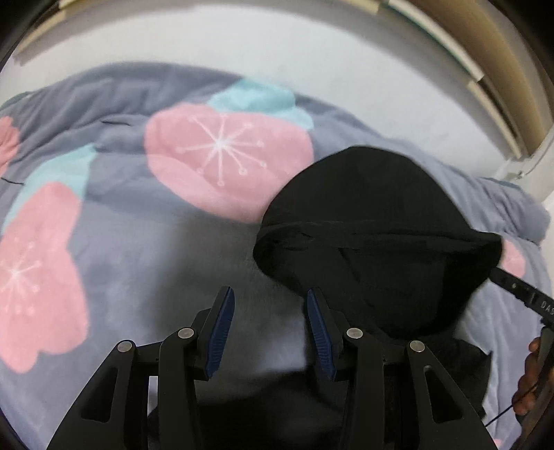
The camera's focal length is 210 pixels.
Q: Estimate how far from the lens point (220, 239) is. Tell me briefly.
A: Close to 20.3 cm.
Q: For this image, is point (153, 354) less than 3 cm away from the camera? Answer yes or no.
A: No
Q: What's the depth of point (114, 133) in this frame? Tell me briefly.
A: Depth: 20.6 cm.
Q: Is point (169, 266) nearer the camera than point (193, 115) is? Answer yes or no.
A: Yes
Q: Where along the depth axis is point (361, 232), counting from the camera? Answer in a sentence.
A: The camera is 15.5 cm from point (361, 232).
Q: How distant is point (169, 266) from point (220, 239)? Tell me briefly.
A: Roughly 5.6 cm in a straight line.
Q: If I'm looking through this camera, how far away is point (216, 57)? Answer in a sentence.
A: I'd estimate 23.0 cm.
